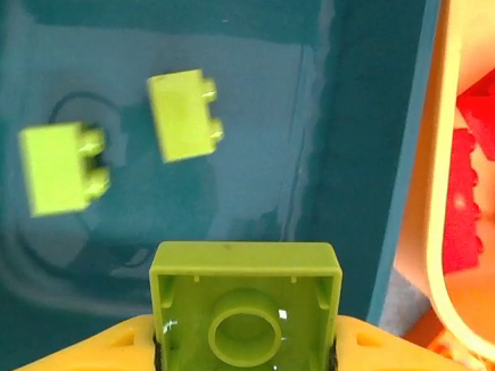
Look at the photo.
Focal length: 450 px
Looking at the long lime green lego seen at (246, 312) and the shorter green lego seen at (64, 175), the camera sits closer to the long lime green lego.
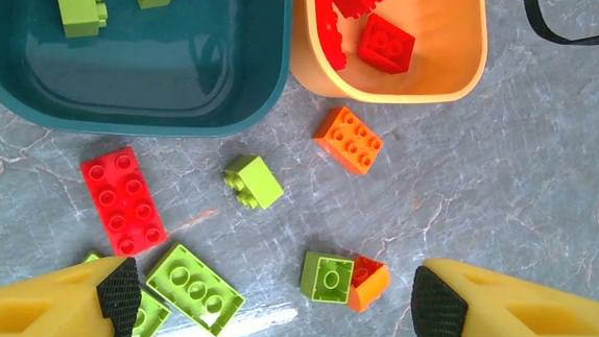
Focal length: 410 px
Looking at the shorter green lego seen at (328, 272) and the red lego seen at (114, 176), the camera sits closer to the red lego.
